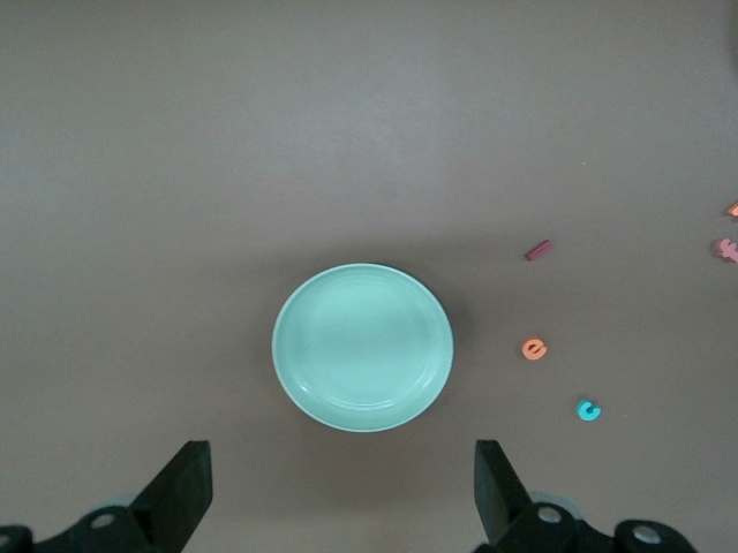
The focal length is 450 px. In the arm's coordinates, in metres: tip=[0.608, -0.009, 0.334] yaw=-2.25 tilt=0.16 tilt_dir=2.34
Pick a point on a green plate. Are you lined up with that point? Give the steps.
Green plate: at (363, 349)
Where the gripper would land: (368, 265)
Offset right in the picture ≈ -0.008 m
Offset up in the picture ≈ -0.102 m
Picture right, in the arm's axes = (cos(yaw), sin(yaw)) = (cos(-2.25), sin(-2.25)) = (-0.628, -0.778)
Picture up, in the arm's axes = (-sin(yaw), cos(yaw)) = (0.778, -0.628)
Move = offset right × picture right + offset up × picture up = -0.008 × (-0.628, -0.778) + (-0.102) × (0.778, -0.628) = (-0.074, 0.070) m
Target = tip + move = (0.608, -0.009) + (-0.074, 0.070) = (0.534, 0.061) m
Length of the move = √((-0.074)² + 0.070²) = 0.102 m
Lined up (within 0.02 m)? 0.102 ≥ 0.02, so no
